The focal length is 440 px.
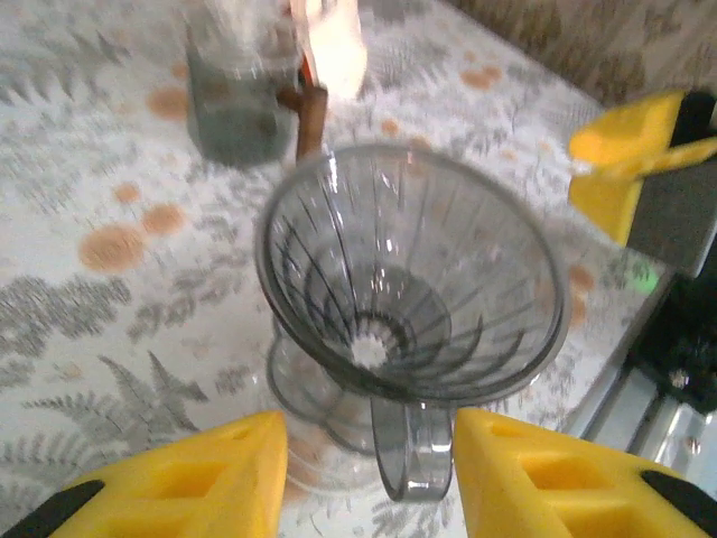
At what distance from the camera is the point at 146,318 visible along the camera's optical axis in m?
0.287

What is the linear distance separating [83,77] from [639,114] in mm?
459

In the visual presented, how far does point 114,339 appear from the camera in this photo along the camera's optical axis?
275 mm

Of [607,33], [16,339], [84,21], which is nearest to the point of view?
[16,339]

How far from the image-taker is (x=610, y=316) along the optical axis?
0.378 m

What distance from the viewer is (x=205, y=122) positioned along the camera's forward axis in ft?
1.149

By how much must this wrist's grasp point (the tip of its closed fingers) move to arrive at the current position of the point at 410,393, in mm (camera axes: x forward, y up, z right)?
(20, 2, 11)

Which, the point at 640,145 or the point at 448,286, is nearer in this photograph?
the point at 448,286

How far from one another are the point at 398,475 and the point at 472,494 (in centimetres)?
4.6

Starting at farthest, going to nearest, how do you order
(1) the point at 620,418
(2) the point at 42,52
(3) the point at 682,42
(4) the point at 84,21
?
(3) the point at 682,42, (4) the point at 84,21, (2) the point at 42,52, (1) the point at 620,418

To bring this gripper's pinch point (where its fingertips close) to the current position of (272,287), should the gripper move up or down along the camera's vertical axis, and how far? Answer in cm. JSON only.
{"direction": "up", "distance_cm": 2.9}

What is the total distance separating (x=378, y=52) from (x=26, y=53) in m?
0.370

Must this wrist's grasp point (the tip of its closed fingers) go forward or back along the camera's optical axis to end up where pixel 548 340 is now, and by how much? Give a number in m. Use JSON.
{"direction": "forward", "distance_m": 0.039}

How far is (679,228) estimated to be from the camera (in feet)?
0.643

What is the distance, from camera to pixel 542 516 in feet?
0.177

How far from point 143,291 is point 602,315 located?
36.7cm

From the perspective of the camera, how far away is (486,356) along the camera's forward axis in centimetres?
15.0

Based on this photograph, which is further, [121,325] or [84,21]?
[84,21]

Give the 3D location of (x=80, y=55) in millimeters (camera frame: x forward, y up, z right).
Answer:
(420, 208, -275)

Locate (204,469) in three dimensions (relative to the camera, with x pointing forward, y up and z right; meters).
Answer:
(0.071, -0.033, -0.026)

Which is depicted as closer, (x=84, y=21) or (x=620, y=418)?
(x=620, y=418)

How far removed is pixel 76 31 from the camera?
1.441 ft

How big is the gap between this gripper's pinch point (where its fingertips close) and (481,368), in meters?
0.061

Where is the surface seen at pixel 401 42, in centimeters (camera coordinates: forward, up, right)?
(57.5, 30.2, 5.2)

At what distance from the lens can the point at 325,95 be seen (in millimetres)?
316

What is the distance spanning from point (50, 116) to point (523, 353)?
42.3 cm

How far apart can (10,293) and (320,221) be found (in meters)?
0.240
